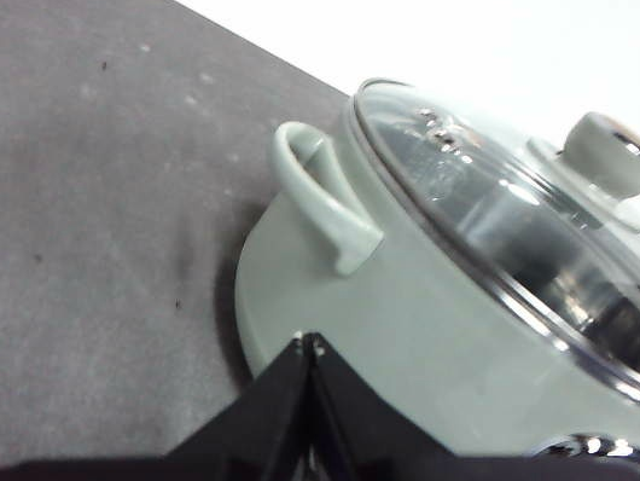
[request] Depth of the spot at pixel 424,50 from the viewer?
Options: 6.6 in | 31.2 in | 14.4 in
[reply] 31.2 in
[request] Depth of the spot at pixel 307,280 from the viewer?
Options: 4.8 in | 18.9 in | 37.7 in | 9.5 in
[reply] 9.5 in
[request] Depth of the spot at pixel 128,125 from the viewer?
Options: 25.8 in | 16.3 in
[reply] 16.3 in
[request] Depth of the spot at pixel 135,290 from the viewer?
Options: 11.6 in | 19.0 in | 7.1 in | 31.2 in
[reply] 11.6 in
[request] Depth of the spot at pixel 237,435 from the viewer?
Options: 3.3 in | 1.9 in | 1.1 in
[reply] 3.3 in
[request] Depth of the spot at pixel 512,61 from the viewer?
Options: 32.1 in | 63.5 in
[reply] 32.1 in
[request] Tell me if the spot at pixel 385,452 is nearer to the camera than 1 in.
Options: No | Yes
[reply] No
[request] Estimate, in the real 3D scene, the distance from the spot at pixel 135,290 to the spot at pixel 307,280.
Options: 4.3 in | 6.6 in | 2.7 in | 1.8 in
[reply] 4.3 in
